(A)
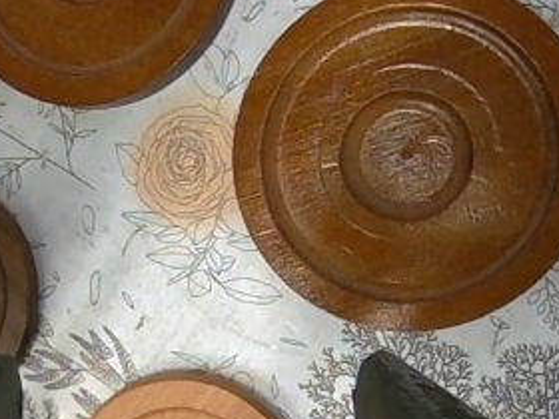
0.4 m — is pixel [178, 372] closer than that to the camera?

Yes.

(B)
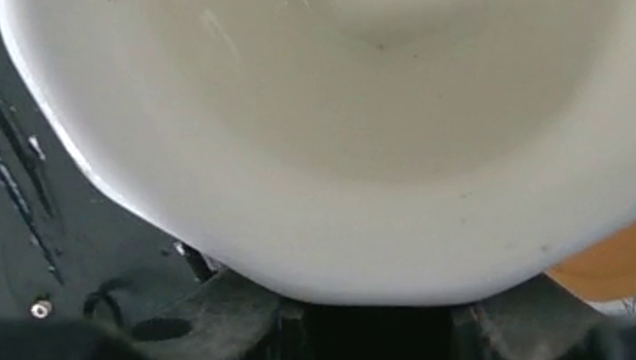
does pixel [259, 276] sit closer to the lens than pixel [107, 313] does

Yes.

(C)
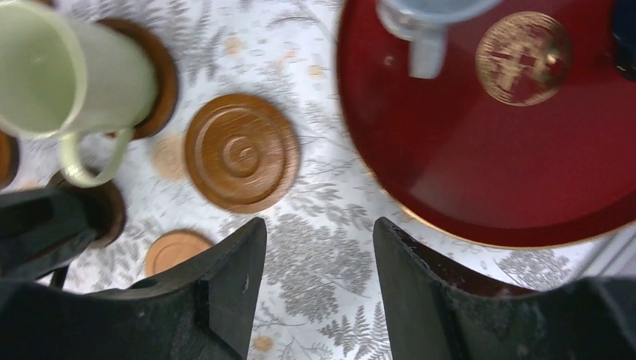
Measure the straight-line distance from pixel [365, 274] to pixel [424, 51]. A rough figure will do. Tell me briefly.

It comes to 0.21 m.

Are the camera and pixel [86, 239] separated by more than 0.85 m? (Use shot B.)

No.

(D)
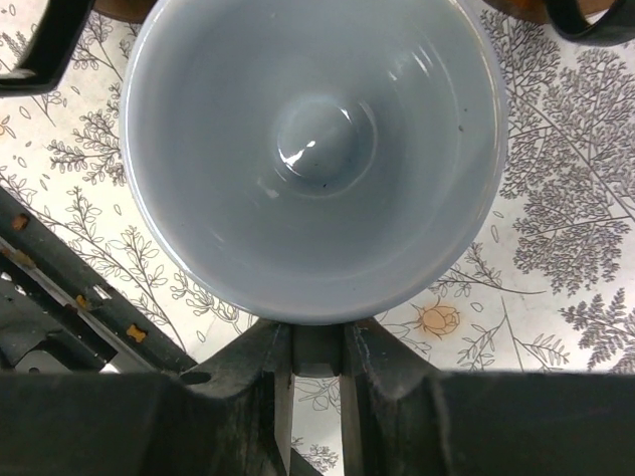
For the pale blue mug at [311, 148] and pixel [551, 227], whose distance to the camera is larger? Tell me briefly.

Pixel [551, 227] is further away.

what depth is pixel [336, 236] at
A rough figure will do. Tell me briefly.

Depth: 0.11 m.

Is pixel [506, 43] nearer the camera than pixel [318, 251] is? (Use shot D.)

No.

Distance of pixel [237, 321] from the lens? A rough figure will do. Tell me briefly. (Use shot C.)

Depth: 0.10 m.

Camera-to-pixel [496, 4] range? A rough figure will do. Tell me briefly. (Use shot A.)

That's 0.27 m.

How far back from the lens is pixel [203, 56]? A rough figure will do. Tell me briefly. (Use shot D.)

Maybe 0.10 m.

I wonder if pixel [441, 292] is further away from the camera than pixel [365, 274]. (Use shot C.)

No.

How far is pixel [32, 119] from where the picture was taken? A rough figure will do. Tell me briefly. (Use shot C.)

Approximately 0.23 m.

